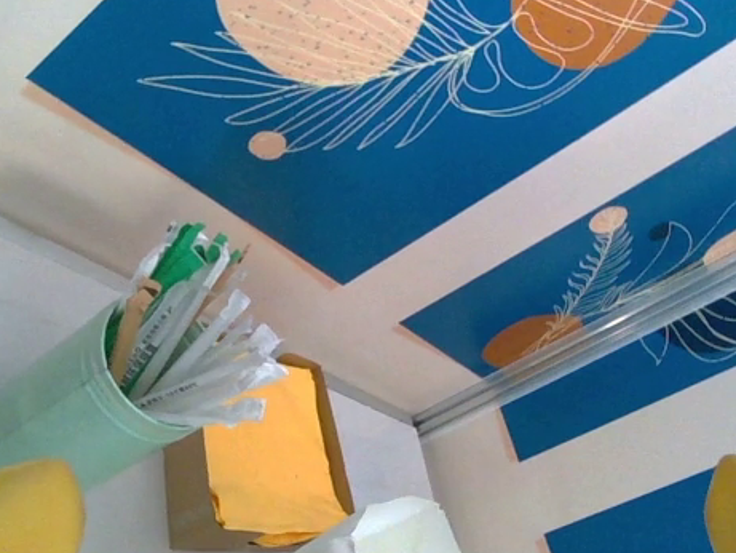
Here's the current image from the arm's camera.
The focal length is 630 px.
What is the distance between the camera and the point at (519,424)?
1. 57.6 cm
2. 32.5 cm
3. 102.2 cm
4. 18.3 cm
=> 3.
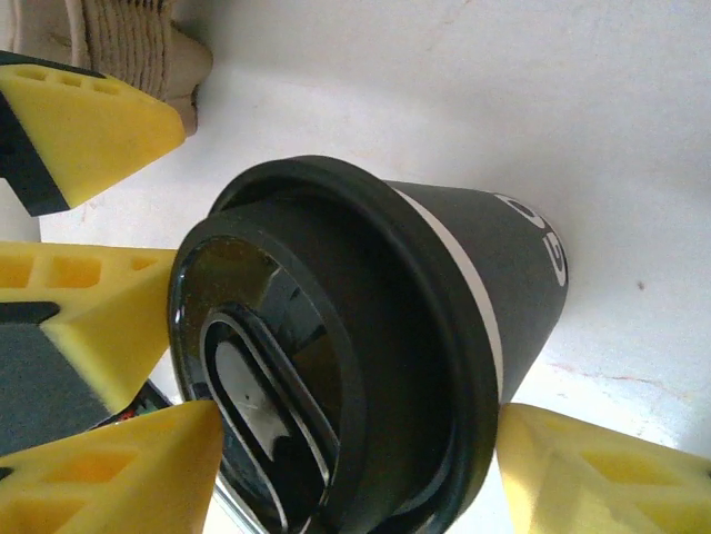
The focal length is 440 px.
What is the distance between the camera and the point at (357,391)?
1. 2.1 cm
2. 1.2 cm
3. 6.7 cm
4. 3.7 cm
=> 3.
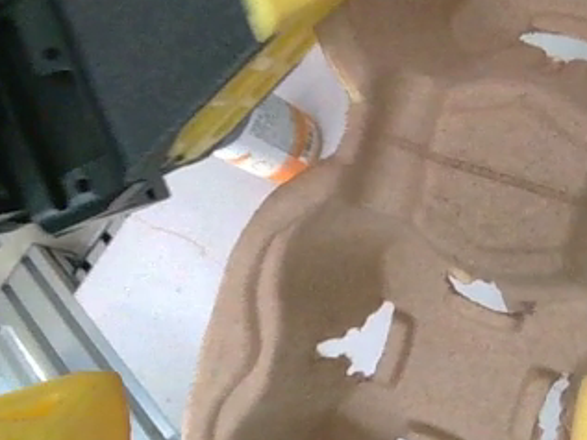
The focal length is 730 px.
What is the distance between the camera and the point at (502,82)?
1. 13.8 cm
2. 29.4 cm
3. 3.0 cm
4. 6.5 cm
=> 1.
